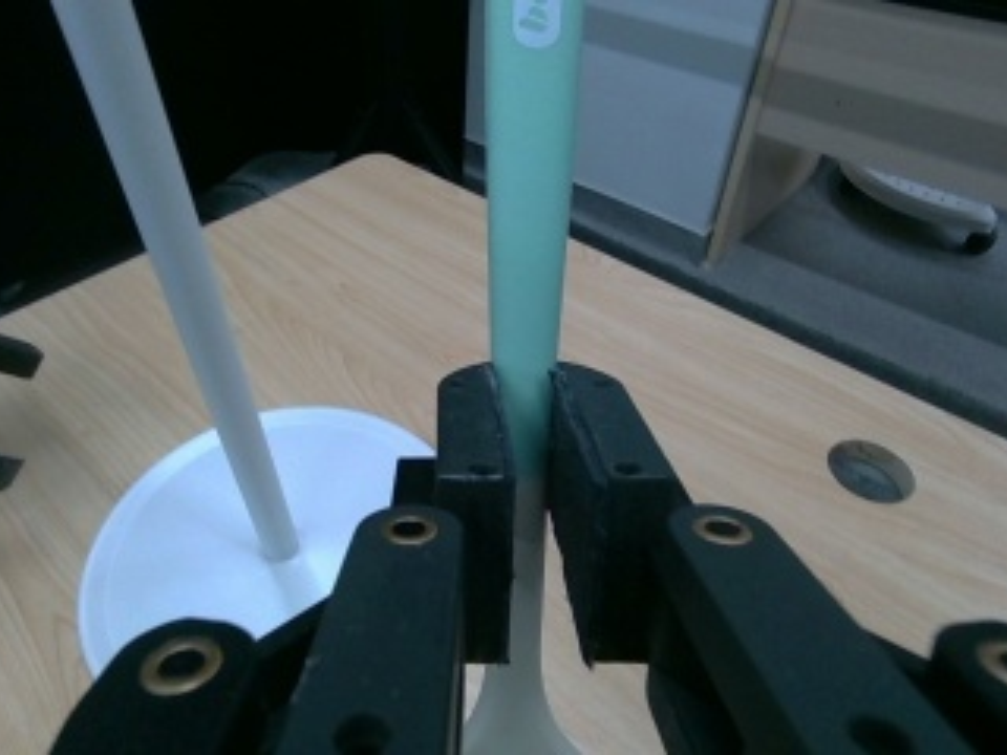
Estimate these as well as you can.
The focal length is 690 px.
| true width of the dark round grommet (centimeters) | 4.7 |
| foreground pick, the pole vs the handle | handle |
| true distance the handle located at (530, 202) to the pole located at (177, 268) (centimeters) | 17.7 |
